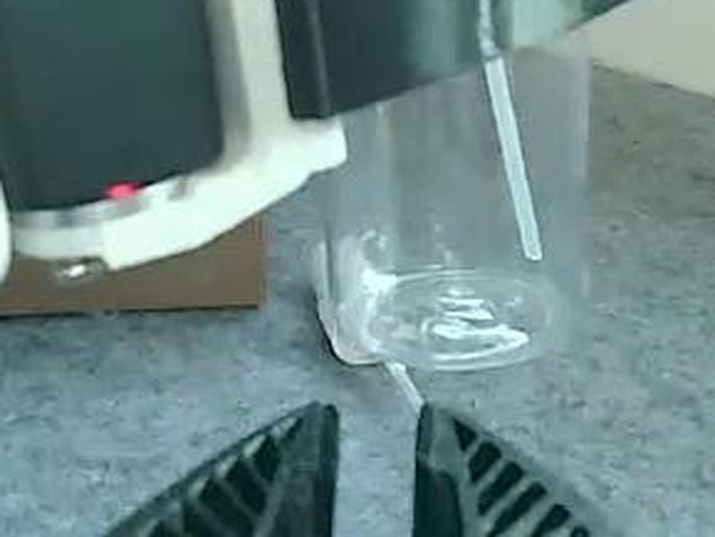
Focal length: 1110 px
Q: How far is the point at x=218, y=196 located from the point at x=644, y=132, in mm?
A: 340 millimetres.
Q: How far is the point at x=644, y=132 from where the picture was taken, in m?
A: 0.425 metres.
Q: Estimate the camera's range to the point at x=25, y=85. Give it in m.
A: 0.097 metres.
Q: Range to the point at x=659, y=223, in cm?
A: 37.6 centimetres.
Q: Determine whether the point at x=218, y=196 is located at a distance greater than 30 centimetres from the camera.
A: No.
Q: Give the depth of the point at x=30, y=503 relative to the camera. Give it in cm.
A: 26.8 centimetres.
